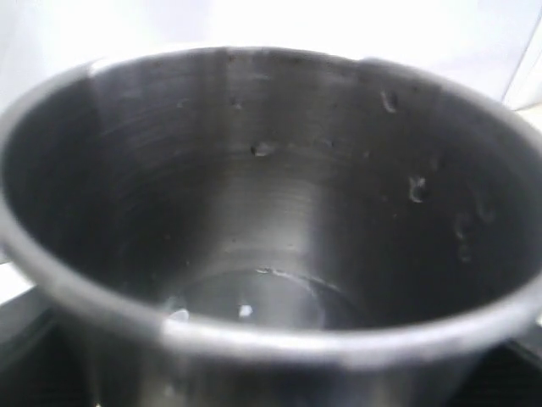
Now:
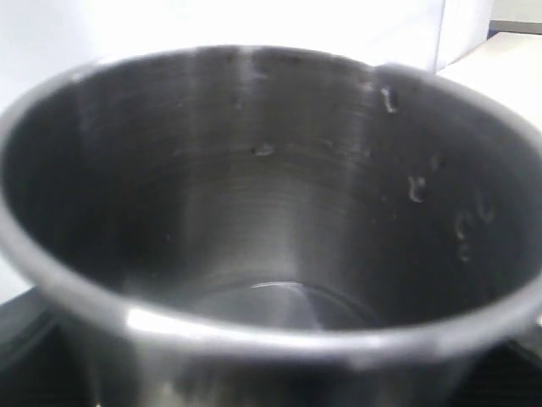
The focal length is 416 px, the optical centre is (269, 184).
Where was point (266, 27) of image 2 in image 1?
[363, 21]
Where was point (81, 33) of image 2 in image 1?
out of view
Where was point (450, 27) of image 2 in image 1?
[524, 75]
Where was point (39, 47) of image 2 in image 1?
out of view
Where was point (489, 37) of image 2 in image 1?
out of view
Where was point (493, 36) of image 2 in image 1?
out of view
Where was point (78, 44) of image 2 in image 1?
out of view
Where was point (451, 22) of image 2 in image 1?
[526, 71]
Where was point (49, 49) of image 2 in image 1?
out of view
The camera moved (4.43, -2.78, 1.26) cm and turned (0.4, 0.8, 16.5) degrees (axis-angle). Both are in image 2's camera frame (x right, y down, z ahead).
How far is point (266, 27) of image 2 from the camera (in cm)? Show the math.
In image 1: (363, 21)
Lens distortion: small
Without the rotation = (363, 21) rotated by (-0.4, -0.8, -16.5) degrees = (307, 6)
Parallax in x = 307 - 266 = 41 px
Pixels from centre = 307 - 269 = 38 px
Depth = (focal length × move right - pixels from centre × move ahead) / parallax = (416 × 4.43 - 38 × 1.26) / 41 = (1842.88 - 47.88) / 41 = 1795 / 41 = 43.8 cm
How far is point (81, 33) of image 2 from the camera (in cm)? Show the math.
In image 1: out of view, so can't triangulate
Depth by eye ≈ 33.1 cm
